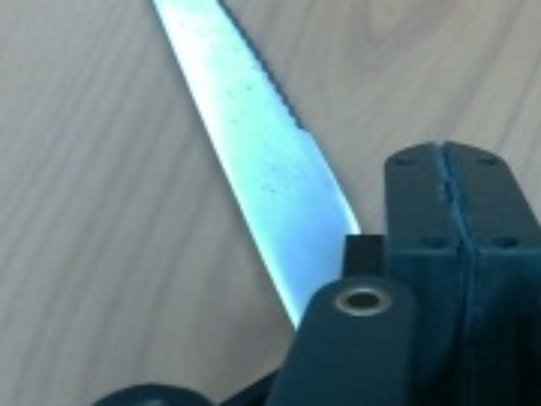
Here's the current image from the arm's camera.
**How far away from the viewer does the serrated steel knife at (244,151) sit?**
146 millimeters, roughly.

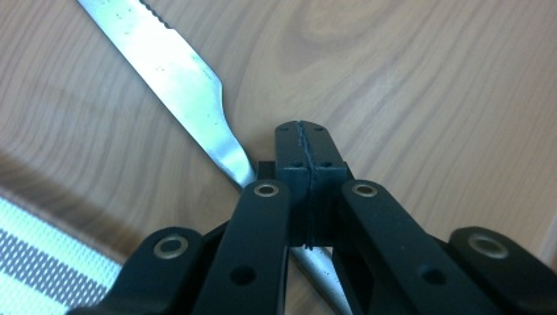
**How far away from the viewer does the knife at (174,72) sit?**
105 millimeters, roughly.

